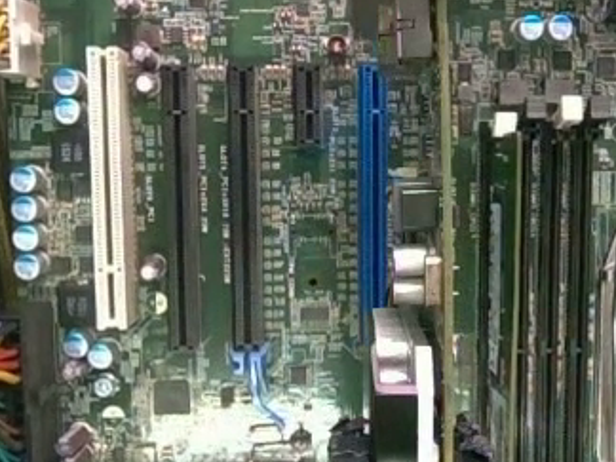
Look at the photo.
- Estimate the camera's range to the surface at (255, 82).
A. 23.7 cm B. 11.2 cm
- A. 23.7 cm
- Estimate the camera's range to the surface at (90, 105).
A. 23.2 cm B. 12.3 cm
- A. 23.2 cm
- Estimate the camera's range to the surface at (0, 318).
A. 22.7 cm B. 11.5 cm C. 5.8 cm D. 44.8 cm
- A. 22.7 cm
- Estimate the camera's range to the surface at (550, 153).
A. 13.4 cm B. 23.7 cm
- B. 23.7 cm
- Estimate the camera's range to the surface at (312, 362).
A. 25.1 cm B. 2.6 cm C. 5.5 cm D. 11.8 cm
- A. 25.1 cm
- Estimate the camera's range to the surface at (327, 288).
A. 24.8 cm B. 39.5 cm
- A. 24.8 cm
